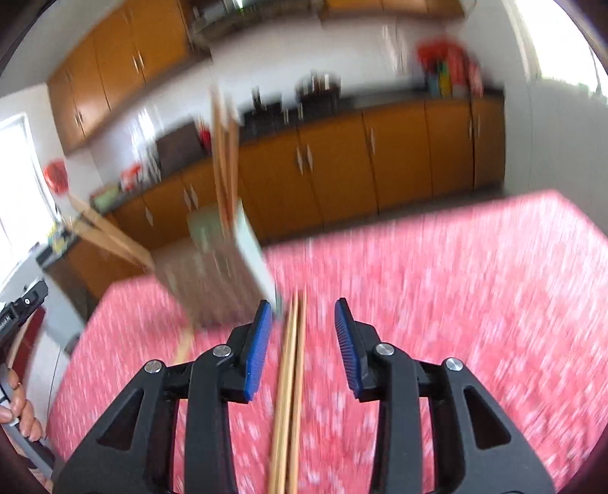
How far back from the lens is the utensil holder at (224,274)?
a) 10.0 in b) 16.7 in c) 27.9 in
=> a)
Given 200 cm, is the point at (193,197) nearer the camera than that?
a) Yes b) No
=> a)
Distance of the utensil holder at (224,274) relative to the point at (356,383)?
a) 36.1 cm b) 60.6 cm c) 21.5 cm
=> c)
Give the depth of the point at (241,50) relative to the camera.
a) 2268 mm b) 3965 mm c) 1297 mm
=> c)
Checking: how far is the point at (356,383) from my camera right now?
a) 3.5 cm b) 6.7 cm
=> b)
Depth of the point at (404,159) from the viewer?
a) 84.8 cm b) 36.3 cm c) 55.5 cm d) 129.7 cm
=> d)
